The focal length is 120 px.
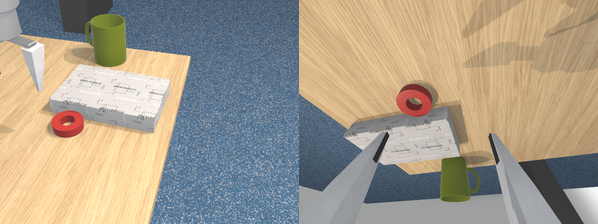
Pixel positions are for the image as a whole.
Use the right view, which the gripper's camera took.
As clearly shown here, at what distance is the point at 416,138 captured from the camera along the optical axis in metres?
0.267

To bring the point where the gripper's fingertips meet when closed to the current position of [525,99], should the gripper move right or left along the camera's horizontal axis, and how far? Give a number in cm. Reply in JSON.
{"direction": "right", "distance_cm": 16.8}

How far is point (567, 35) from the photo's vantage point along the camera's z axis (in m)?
0.166

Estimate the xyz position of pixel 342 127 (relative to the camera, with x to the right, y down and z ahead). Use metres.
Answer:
(-1.336, 0.197, 1.488)

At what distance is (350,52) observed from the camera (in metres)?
0.180

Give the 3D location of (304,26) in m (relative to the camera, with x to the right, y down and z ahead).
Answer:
(-0.193, -0.114, 0.158)

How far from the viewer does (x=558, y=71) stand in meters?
0.202

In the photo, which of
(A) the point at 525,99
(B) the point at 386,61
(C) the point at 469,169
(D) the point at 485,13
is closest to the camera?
(D) the point at 485,13

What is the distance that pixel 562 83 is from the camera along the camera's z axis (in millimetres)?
217

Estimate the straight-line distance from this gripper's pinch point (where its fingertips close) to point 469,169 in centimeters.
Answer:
35.5

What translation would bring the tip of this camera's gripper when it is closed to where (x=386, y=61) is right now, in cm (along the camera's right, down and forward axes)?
(-9.0, -10.3, 7.3)

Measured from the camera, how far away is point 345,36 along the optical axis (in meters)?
0.165

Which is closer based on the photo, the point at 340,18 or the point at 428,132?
the point at 340,18

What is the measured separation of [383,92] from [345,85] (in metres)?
0.068

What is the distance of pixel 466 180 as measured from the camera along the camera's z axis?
361 mm

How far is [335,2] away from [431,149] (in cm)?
29.2

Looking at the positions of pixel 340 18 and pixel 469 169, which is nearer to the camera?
pixel 340 18

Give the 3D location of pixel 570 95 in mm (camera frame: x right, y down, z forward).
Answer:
(245, -34, 235)

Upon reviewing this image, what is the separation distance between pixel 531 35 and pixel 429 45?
14.6 centimetres

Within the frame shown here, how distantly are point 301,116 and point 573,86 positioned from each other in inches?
87.70

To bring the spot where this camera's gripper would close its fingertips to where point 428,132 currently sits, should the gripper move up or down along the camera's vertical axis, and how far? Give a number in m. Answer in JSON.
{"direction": "down", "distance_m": 0.021}

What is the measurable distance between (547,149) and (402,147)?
1.463 ft

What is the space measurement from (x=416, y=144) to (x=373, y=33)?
0.226 meters

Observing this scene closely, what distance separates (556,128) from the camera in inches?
12.11

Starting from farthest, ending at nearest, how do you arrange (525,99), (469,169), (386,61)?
(469,169)
(525,99)
(386,61)

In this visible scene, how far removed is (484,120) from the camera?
28.5cm

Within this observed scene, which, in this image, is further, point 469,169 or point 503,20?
point 469,169
